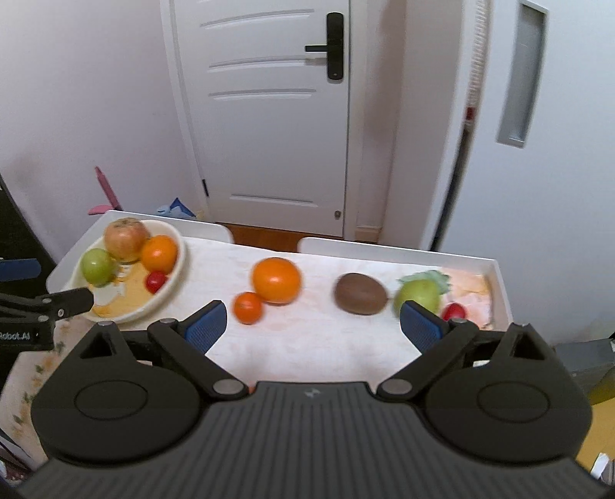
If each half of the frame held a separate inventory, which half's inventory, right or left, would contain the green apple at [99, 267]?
left
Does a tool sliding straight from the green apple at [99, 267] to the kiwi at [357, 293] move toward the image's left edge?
no
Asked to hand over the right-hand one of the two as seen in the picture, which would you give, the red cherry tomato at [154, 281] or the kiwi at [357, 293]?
the kiwi
